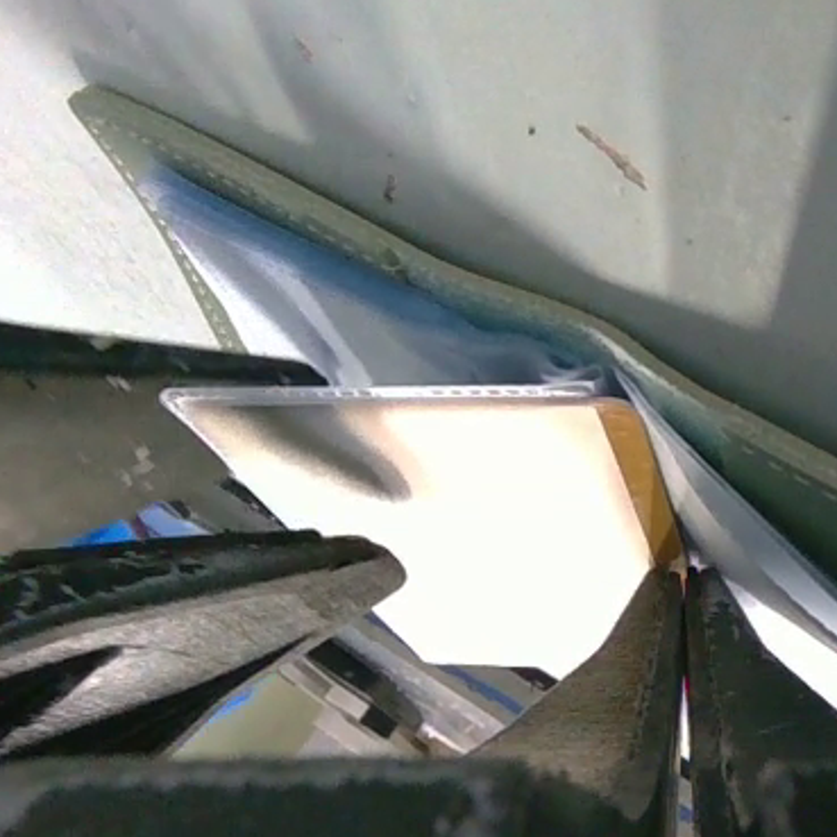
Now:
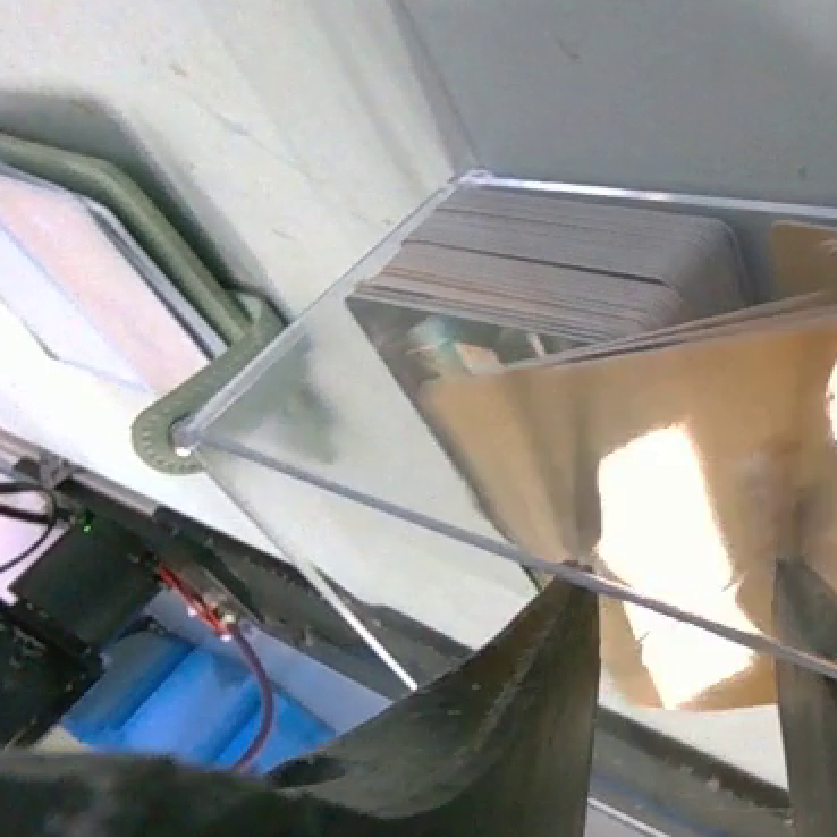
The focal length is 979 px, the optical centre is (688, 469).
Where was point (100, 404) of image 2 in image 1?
[41, 289]
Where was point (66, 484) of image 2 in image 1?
out of view
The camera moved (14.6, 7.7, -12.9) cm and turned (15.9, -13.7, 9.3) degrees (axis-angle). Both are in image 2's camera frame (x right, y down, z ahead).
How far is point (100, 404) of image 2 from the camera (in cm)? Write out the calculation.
In image 1: (41, 289)
Lens distortion: too large to triangulate
Depth by eye ≈ 40.9 cm
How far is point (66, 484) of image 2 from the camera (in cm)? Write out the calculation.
In image 1: out of view, so can't triangulate
Depth by eye ≈ 56.5 cm
